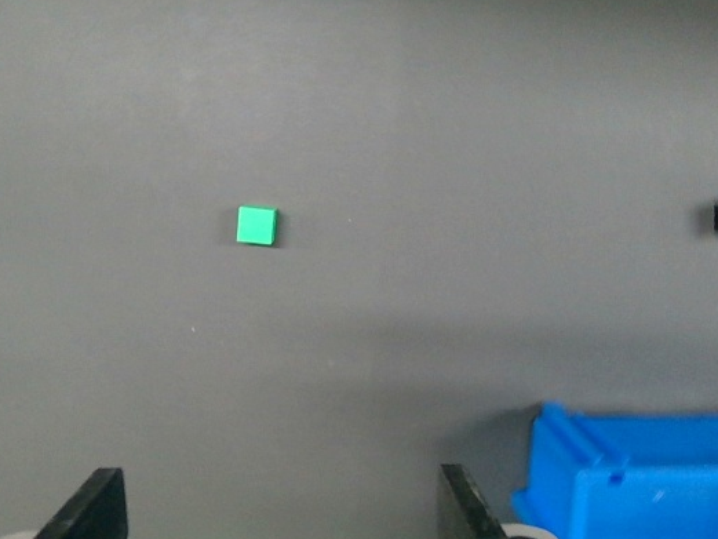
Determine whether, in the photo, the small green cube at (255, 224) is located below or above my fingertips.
above
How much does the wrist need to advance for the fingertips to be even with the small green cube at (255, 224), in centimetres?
39.8cm
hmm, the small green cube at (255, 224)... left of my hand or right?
left
